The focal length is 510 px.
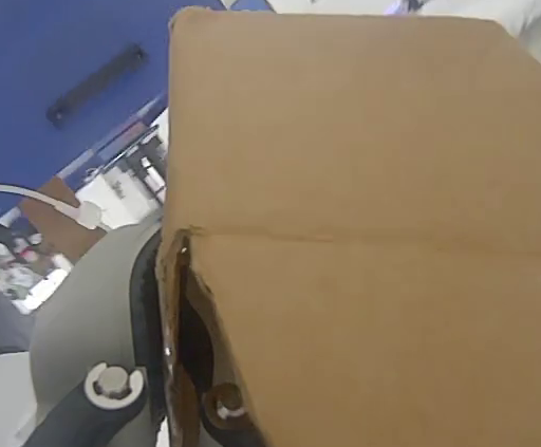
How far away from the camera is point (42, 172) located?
563mm

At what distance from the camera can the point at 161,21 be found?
2.073ft

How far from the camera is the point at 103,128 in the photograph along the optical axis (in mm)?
597

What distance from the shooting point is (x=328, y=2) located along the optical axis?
446.5 cm

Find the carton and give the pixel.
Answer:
(429, 244)

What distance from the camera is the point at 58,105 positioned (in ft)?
1.825

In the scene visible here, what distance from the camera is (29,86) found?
1.804 feet
